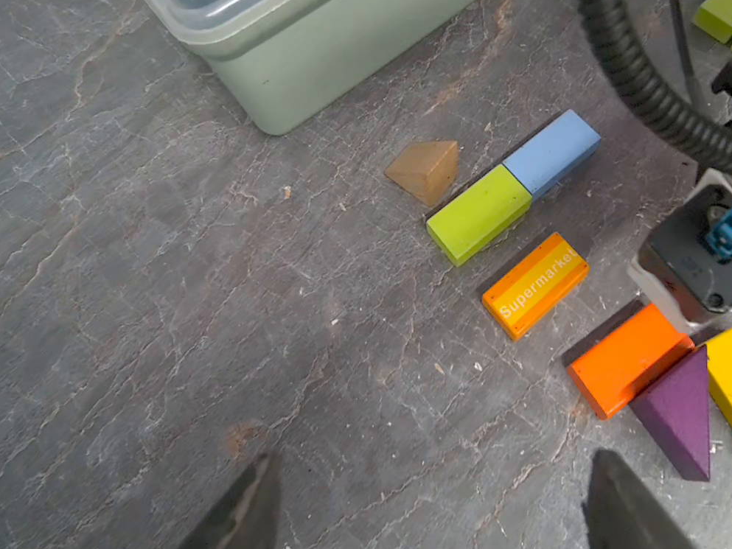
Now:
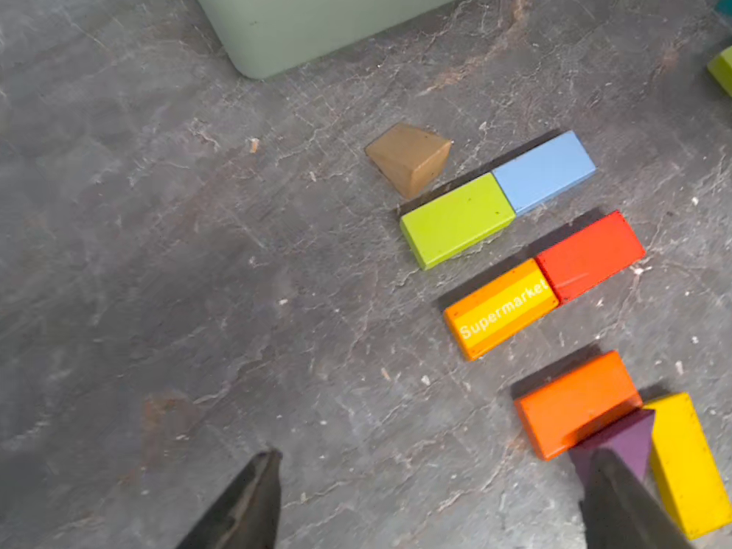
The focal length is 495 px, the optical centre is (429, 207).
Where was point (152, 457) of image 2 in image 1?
hidden
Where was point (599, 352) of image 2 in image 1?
[641, 306]
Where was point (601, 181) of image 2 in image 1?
[610, 149]
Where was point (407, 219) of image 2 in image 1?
[432, 223]
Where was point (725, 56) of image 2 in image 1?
[707, 7]
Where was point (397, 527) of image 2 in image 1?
[477, 511]
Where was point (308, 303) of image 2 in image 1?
[357, 318]
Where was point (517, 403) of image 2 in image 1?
[570, 369]
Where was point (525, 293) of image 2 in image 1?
[556, 264]
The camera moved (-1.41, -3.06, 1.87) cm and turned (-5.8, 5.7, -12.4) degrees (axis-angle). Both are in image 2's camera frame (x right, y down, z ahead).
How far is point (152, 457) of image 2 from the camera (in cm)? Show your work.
In image 1: hidden, so can't triangulate
Estimated depth ≈ 23.7 cm
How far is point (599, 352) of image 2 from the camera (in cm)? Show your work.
In image 1: (641, 306)
Lens distortion: small, but non-square pixels can throw off triangulation
Estimated depth ≈ 28.0 cm
